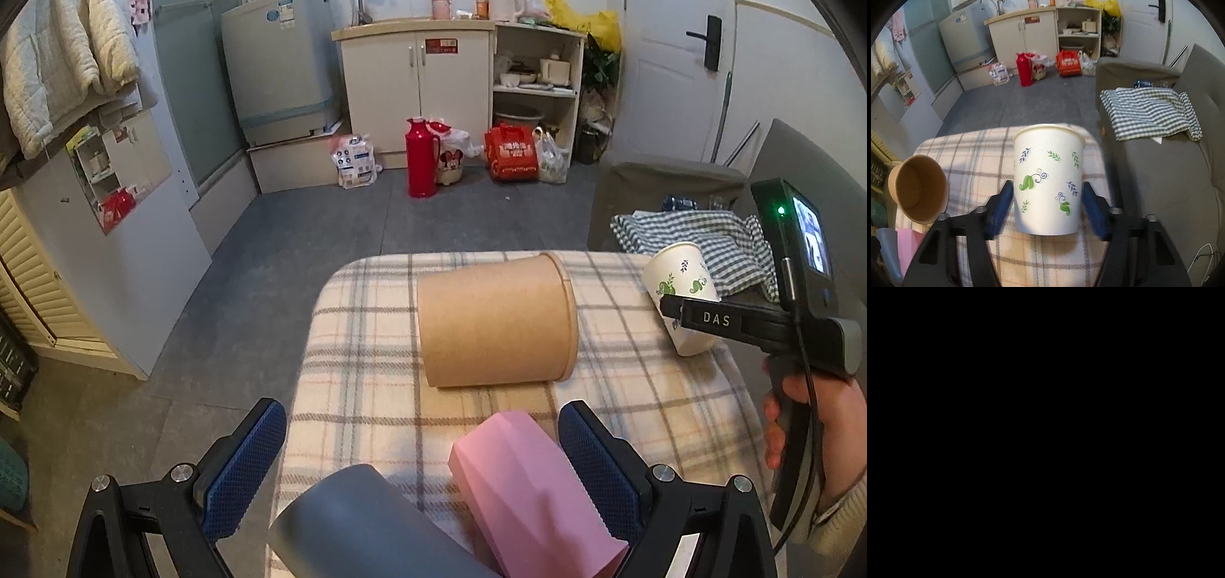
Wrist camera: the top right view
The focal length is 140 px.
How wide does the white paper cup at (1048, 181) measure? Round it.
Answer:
0.05 m
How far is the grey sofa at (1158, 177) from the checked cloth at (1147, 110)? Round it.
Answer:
0.28 m
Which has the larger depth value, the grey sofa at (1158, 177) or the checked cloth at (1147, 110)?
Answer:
The checked cloth
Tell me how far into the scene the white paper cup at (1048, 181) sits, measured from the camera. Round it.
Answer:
0.09 m
